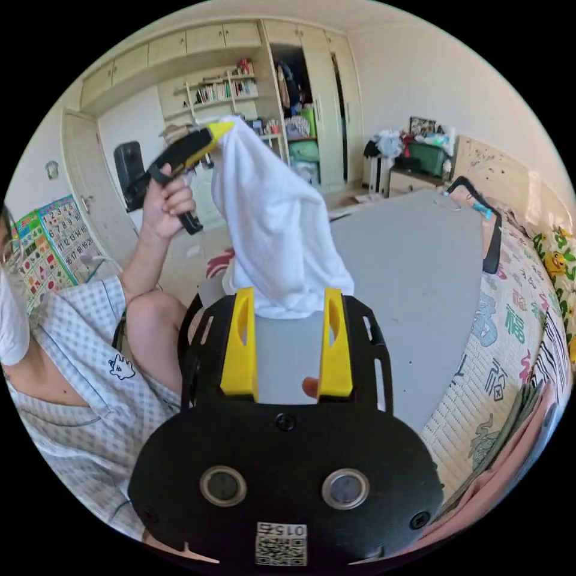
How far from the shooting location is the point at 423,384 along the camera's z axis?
0.177 metres

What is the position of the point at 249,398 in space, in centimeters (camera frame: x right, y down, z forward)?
(-1.5, 4.3, 5.9)

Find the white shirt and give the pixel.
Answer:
[275,222]

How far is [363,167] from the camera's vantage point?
2251 mm

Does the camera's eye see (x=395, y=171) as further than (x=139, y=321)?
Yes

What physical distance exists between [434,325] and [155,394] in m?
0.723

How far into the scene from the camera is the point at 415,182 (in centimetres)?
128.2

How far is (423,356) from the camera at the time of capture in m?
0.205

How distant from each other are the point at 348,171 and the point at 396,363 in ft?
10.227

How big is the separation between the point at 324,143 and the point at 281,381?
294.6cm

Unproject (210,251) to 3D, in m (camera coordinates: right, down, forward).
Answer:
(-0.839, -0.454, 1.745)

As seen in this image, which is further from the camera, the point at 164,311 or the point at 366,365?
the point at 164,311

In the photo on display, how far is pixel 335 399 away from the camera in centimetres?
5.7

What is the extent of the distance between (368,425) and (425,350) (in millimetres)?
266

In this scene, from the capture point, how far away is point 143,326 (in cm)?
32.9

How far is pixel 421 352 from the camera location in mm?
209

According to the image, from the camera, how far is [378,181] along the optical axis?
178.2 cm

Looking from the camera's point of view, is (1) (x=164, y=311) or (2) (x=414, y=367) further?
(1) (x=164, y=311)
